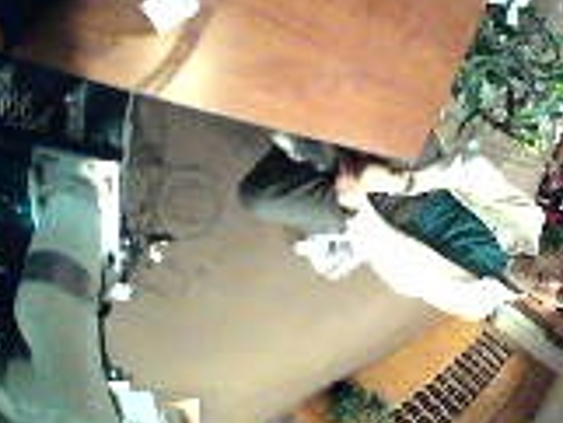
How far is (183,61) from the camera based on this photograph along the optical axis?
0.24 m

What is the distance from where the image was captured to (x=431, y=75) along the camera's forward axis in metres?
0.34

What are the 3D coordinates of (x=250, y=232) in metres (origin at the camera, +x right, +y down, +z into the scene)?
(-0.166, 0.111, 1.446)

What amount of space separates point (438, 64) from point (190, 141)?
3.103 ft

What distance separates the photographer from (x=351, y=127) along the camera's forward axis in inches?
13.97

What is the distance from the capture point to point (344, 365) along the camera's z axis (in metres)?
3.62

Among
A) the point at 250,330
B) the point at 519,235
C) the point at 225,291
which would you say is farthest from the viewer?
the point at 250,330

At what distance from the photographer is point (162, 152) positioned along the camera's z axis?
1029 mm

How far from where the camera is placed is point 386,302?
9.373 ft

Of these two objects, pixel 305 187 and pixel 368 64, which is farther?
pixel 305 187

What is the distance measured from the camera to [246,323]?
1953mm

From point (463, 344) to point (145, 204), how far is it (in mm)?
5500

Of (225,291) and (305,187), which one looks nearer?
(305,187)

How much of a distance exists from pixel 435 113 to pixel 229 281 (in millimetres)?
1473

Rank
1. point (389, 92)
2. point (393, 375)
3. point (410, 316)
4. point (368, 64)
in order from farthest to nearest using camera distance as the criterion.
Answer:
point (393, 375) → point (410, 316) → point (389, 92) → point (368, 64)

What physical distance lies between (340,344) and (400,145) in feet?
10.22

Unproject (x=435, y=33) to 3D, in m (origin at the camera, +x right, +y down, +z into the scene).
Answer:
(0.228, -0.271, 0.292)

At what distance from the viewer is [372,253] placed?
0.78 metres

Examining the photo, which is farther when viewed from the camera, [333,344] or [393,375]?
[393,375]

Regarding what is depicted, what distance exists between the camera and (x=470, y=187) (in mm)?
670

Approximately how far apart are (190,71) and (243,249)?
130.5 cm

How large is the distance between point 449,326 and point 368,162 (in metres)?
5.29

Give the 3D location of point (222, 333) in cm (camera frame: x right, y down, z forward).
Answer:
(-45.4, 87.9, 192.5)
